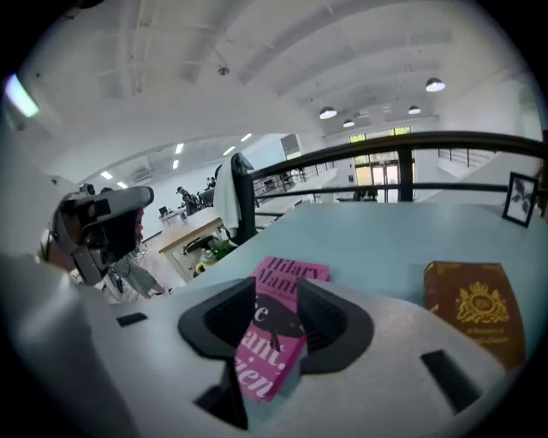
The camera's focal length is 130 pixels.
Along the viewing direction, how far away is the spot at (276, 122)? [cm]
378.3 cm.
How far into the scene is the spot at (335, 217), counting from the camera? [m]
0.474 m.
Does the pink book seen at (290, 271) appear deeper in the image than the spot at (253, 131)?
No.
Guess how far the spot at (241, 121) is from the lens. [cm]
294.2 cm.
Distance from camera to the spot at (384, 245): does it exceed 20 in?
No.
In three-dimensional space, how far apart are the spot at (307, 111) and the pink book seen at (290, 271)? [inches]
264.6 in.
